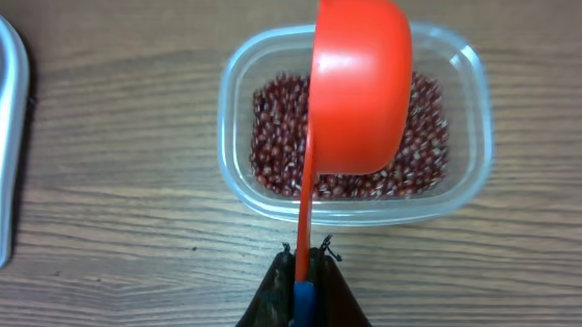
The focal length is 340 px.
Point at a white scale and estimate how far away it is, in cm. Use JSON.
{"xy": [6, 59], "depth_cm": 26.3}
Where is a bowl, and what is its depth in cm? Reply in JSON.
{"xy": [276, 52], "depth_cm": 21.4}
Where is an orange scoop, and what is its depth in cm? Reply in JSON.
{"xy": [361, 56], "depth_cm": 9.8}
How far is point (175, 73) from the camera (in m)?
0.283
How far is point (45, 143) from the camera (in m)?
0.276
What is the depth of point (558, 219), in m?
0.250
